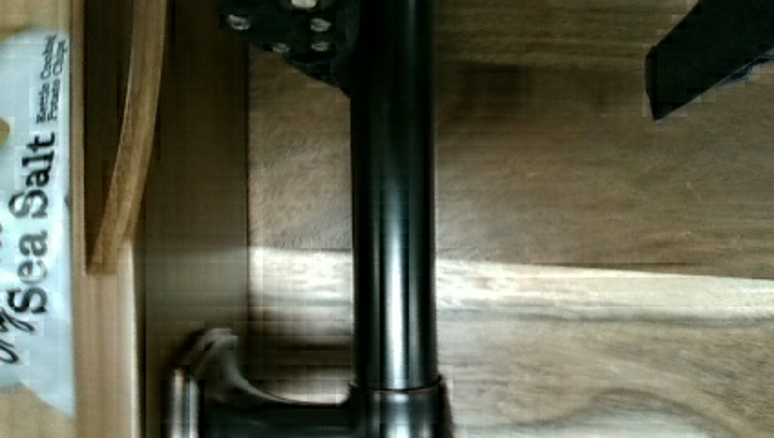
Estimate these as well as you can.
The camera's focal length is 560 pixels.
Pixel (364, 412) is 7.7 centimeters above the work surface.
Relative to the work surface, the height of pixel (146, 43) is 9.2 centimeters.
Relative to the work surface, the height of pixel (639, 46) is 0.0 centimeters.
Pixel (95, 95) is 10.2 centimeters above the work surface.
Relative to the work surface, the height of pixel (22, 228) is 7.3 centimeters.
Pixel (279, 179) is 0.0 centimeters above the work surface.
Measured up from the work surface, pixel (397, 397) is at 7.8 centimeters.
